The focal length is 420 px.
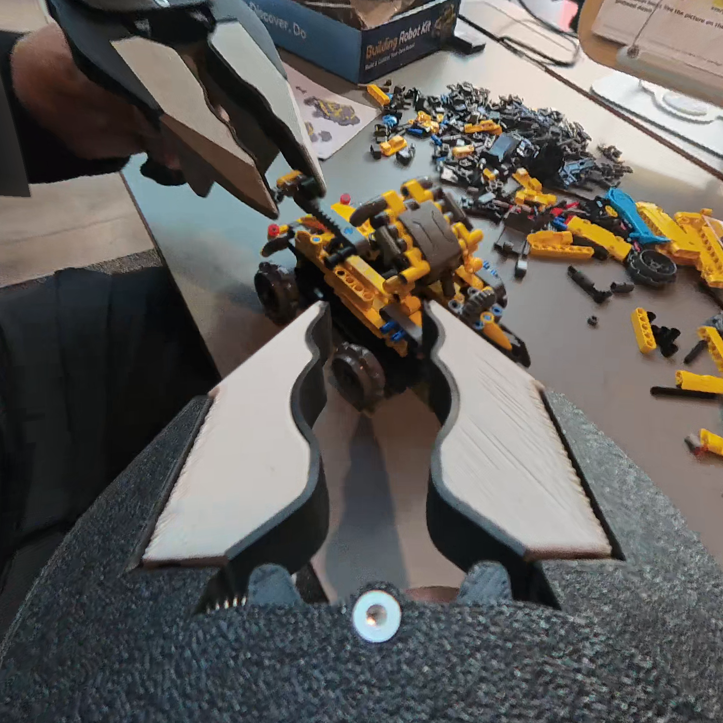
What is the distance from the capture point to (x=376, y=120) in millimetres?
451

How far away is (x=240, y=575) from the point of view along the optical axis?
0.215 ft

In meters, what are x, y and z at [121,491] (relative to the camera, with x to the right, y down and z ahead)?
(-0.041, 0.022, 0.074)

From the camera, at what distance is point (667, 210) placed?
0.41 m

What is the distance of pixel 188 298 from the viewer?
0.29 m

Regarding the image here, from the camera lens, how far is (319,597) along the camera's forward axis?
20.4cm

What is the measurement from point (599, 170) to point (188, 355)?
0.46 meters

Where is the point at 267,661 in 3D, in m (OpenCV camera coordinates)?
(-0.010, 0.034, 0.049)

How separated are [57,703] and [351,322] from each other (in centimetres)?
21.8

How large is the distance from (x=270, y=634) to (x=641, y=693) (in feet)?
0.14

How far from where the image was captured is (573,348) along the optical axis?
0.960 feet

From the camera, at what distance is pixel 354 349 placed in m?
0.23

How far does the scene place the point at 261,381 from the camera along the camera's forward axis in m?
0.10

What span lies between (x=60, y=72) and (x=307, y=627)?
0.31 metres
